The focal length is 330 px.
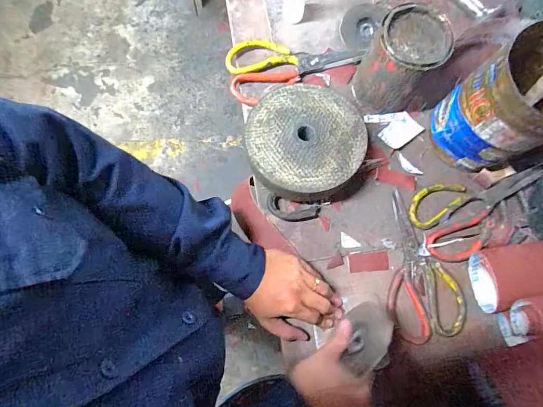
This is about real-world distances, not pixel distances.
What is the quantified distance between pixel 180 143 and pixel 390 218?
119.3cm

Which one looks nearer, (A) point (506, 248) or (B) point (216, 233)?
(B) point (216, 233)

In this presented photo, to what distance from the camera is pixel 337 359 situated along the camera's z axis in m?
0.393

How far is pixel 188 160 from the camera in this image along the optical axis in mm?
1473

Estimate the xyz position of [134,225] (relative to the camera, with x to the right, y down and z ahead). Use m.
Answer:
(-0.141, 0.022, 0.340)

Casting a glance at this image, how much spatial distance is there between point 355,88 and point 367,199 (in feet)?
0.593

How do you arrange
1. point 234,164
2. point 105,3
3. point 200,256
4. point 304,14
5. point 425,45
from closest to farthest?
point 200,256
point 425,45
point 304,14
point 234,164
point 105,3

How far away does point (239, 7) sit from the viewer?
0.549m

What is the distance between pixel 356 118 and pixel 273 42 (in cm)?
19.0

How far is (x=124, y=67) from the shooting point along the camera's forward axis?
156.1cm

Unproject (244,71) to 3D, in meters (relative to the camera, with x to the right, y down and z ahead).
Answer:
(-0.042, -0.207, 0.519)

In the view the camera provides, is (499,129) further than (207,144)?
No

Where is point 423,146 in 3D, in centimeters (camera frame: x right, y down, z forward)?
(23.6, -8.9, 51.2)

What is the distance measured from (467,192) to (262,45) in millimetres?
390

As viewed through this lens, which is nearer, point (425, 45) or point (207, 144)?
point (425, 45)

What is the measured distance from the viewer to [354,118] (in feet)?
1.535

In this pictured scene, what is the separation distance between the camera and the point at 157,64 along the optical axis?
5.105ft

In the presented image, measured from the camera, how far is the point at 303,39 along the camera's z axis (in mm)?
531

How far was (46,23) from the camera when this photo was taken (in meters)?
1.629

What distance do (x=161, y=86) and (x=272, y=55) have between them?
3.859 ft

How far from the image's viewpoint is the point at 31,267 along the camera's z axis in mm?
202

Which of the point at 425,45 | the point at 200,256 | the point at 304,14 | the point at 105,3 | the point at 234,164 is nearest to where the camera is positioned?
the point at 200,256

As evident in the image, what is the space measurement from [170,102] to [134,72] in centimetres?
23.7
